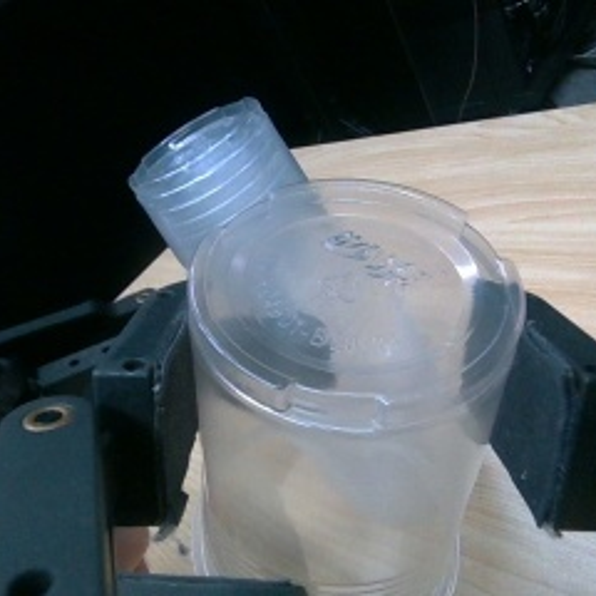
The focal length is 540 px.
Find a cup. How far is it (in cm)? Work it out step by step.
Location: (356, 296)
Edge pixels: (197, 387), (500, 387)
Size in the image = 500 − 197 = 303 px
Actual size ≈ 5.0 cm
Distance = focal length × actual size ÷ size in the image = 540 × 5.0 ÷ 303 = 8.9 cm
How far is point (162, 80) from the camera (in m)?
1.232
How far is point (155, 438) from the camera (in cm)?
7.9
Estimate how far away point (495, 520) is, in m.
0.223
